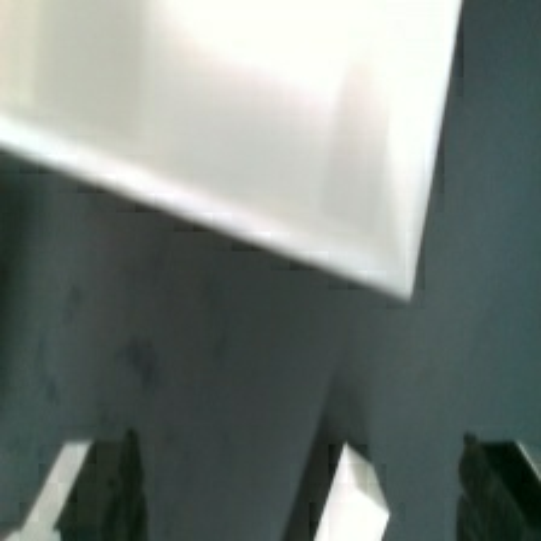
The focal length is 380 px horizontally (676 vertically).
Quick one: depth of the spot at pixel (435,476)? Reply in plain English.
The depth of the spot at pixel (435,476) is 0.247m.
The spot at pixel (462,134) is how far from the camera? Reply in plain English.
From the viewpoint of this photo, the spot at pixel (462,134) is 0.221m away.
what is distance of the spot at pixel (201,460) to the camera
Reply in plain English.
The depth at the spot at pixel (201,460) is 0.234m.
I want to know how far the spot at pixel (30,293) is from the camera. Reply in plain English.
The spot at pixel (30,293) is at a depth of 0.214m.
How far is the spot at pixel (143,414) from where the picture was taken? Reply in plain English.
The z-distance from the camera to the spot at pixel (143,414) is 0.228m.
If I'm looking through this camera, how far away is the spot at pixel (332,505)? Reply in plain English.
Relative to the camera, the spot at pixel (332,505) sits at a depth of 0.236m.
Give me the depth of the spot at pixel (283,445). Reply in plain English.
The estimated depth of the spot at pixel (283,445) from the camera is 0.236m.
